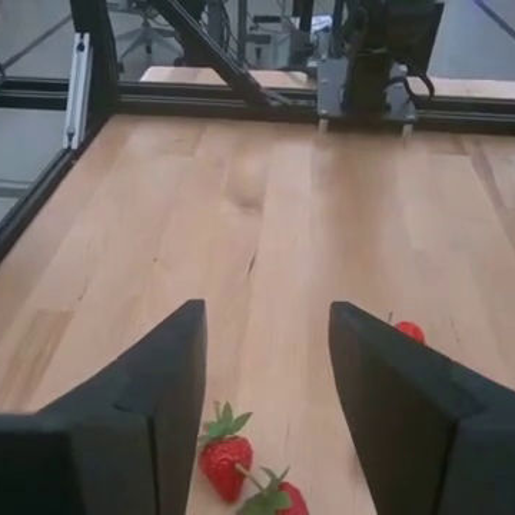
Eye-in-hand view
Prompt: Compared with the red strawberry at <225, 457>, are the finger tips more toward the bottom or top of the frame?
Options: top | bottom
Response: top

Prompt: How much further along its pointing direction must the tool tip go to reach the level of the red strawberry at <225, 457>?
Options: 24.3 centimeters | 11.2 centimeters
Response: 11.2 centimeters

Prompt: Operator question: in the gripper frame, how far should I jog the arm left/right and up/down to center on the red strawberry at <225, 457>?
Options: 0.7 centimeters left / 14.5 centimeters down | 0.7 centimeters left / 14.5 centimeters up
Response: 0.7 centimeters left / 14.5 centimeters down

